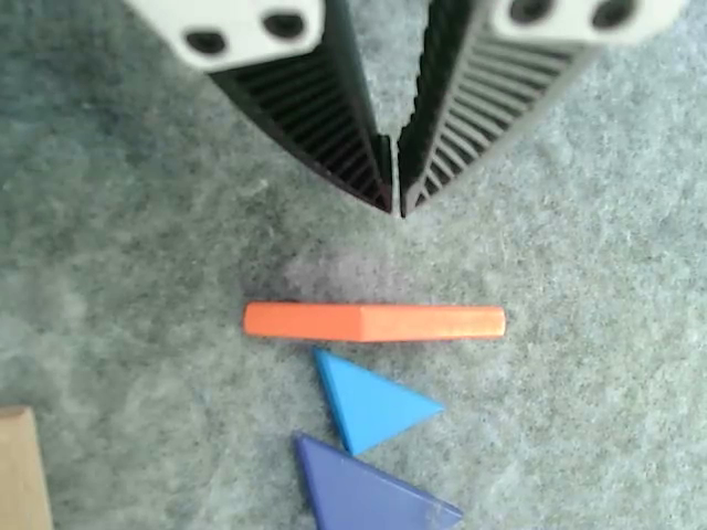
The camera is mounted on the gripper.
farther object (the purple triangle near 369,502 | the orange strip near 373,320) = purple triangle
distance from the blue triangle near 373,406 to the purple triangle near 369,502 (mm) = 32
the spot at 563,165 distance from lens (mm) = 202
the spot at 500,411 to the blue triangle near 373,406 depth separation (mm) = 30
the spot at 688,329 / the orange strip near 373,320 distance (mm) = 174
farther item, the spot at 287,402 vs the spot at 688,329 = spot at 688,329
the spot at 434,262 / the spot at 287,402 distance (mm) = 71
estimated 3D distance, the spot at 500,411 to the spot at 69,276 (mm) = 158
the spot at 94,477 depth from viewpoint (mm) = 144
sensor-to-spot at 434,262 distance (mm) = 182
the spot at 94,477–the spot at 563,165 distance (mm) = 197
